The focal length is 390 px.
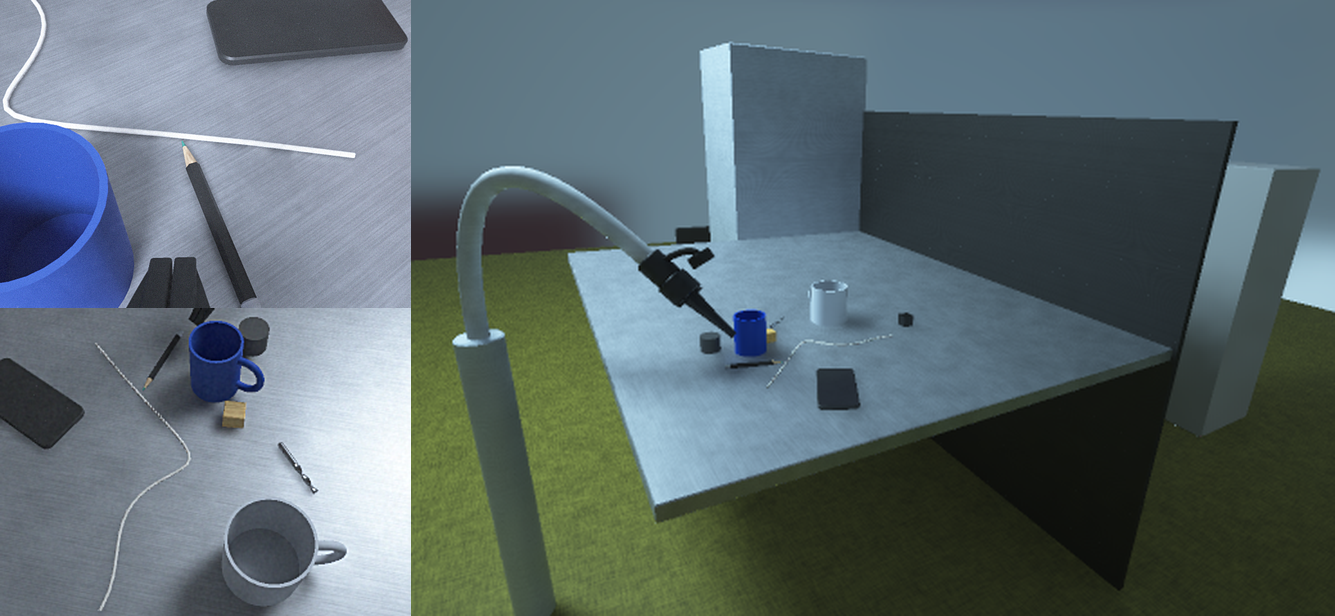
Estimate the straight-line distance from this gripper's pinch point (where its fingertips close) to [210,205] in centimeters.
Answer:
7.3

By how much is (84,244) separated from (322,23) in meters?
0.27

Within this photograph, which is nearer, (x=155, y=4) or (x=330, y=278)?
(x=330, y=278)

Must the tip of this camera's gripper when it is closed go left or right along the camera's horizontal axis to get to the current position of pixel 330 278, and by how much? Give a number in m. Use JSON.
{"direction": "right", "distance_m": 0.079}

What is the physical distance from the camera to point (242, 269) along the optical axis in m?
0.20

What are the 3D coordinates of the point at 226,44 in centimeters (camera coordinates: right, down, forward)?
(1.6, -8.4, 29.7)

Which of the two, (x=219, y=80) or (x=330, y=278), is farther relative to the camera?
(x=219, y=80)

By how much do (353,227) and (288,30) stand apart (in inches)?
6.60

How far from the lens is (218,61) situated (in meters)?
0.30

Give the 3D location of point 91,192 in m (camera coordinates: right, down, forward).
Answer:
(-0.056, 0.019, 0.190)

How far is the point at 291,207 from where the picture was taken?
0.753 ft

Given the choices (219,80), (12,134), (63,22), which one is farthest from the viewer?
(63,22)

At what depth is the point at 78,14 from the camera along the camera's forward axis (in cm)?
32.4

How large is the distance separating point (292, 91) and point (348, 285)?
140mm

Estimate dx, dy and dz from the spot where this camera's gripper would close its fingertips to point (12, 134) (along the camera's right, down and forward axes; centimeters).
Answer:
(-6.5, -5.2, 0.7)

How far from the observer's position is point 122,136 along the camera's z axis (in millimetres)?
254

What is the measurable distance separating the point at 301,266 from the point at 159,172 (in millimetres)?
99

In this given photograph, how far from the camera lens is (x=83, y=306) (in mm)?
159

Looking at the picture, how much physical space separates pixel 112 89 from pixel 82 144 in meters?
0.14

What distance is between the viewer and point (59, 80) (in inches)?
11.06

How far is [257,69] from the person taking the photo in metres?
0.29

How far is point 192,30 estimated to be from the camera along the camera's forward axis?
1.043 feet

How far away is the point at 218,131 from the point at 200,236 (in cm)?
7.6

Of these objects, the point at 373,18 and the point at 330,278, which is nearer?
the point at 330,278

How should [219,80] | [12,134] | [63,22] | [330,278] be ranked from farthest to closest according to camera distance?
1. [63,22]
2. [219,80]
3. [330,278]
4. [12,134]

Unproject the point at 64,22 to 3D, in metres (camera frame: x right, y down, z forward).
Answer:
(-0.116, -0.108, 0.318)
